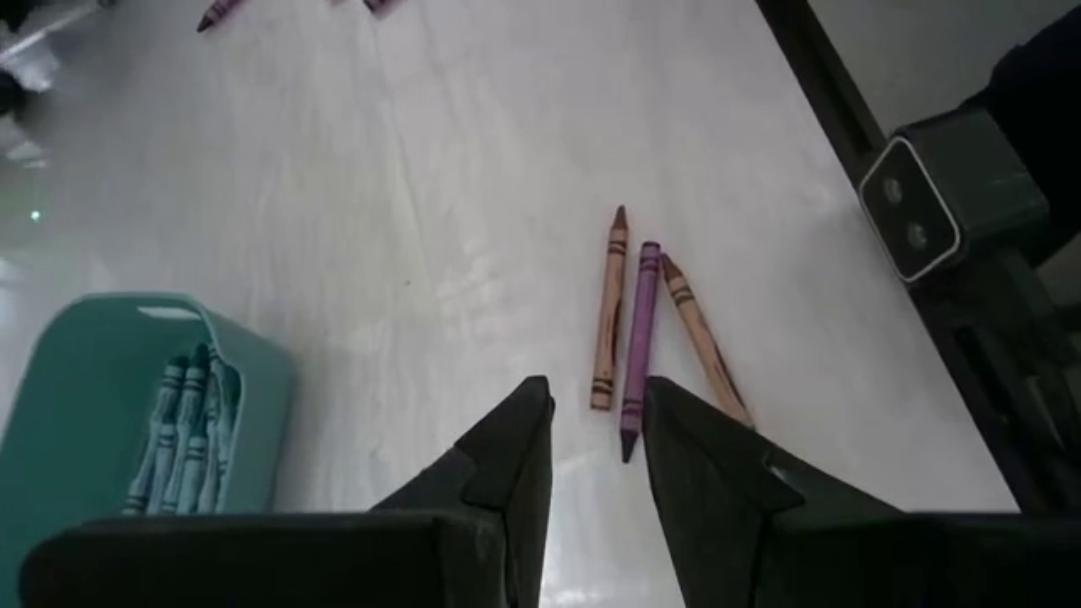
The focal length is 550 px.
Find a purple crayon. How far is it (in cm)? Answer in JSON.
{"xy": [651, 250], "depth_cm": 24.1}
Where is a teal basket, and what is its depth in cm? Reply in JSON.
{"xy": [110, 340], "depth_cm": 26.7}
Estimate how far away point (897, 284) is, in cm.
21.6
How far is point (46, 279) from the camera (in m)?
0.360
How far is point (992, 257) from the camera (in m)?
0.177
